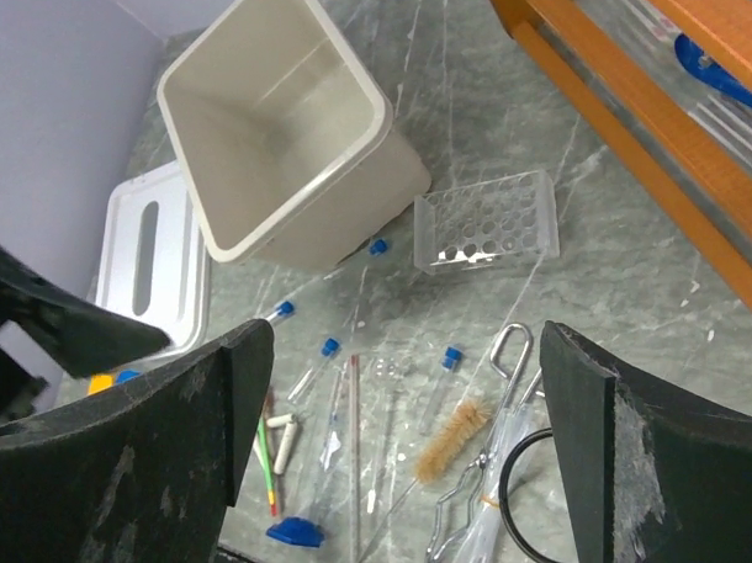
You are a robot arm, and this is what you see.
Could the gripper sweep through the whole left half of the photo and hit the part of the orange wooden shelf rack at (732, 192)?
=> no
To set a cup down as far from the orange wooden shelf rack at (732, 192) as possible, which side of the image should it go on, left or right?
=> left
